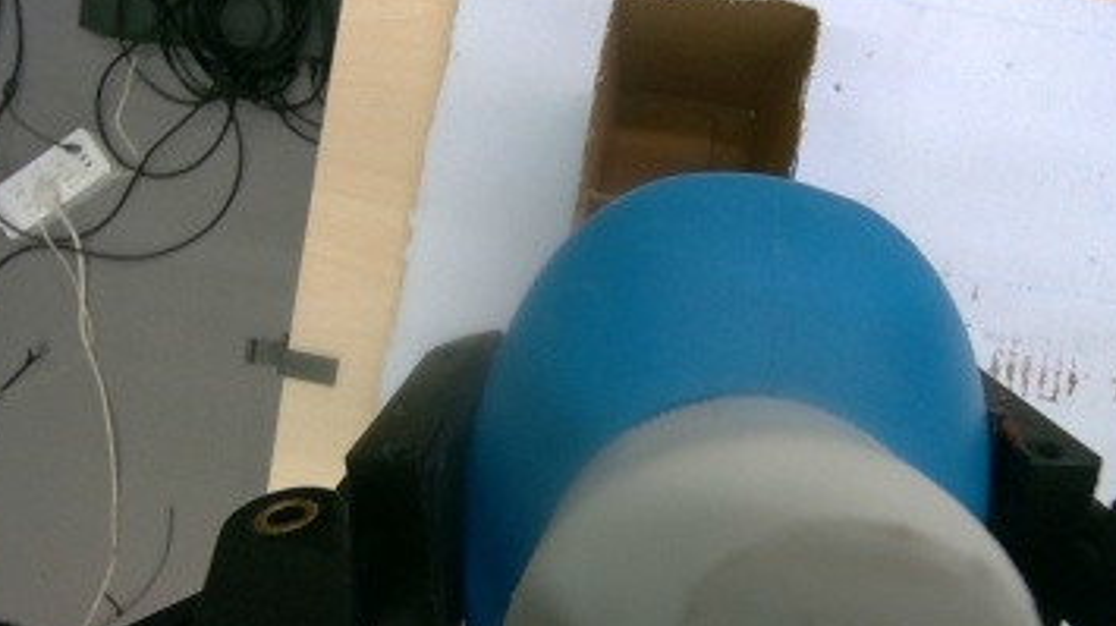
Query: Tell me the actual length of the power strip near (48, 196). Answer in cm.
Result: 21.2 centimeters
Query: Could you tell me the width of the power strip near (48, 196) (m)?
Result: 0.096 meters
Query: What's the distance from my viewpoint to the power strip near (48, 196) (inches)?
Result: 46.2 inches
